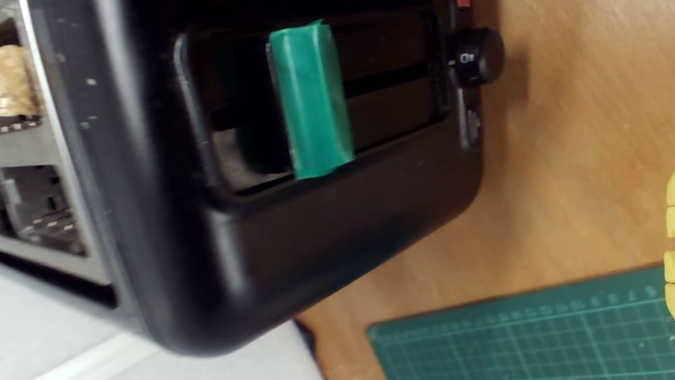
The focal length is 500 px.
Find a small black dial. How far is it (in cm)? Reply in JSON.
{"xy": [473, 57], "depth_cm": 32.4}
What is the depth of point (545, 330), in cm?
45.1
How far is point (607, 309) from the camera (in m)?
0.41
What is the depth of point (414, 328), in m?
0.56
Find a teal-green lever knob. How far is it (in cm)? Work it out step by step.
Location: (308, 101)
Edges: (280, 107), (344, 93)
Span in pixels = sqrt((344 - 280)^2 + (107 - 93)^2) = 66 px
Physical span ≈ 2.7 cm
Distance from the camera = focal length * physical span / span in pixels = 500 * 2.7 / 66 = 20.5 cm
